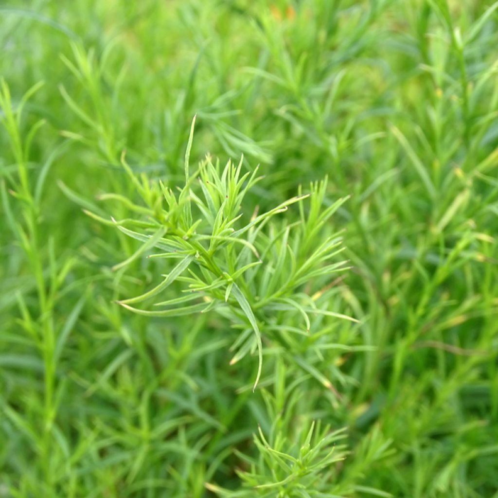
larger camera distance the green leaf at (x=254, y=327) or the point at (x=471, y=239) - The point at (x=471, y=239).
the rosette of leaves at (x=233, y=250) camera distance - 15 in.
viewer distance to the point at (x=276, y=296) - 16 in.
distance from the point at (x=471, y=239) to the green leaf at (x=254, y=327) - 6 in.
